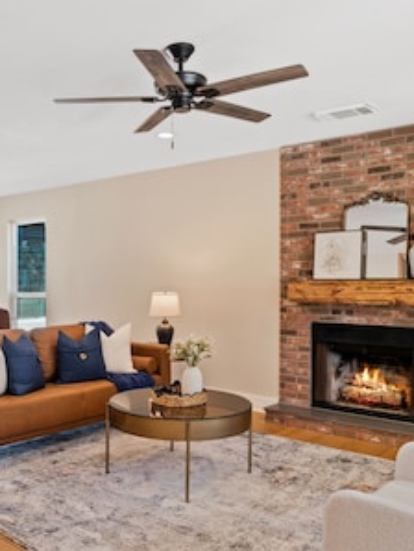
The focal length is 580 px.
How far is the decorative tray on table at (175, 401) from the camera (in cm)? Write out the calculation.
Edges: (149, 402), (206, 405)
True size ≈ 37.1 cm
Apparent size = sqrt((206 - 149)^2 + (405 - 402)^2) = 57 px
Distance = focal length * true size / apparent size = 580 * 37.1 / 57 = 377.5 cm
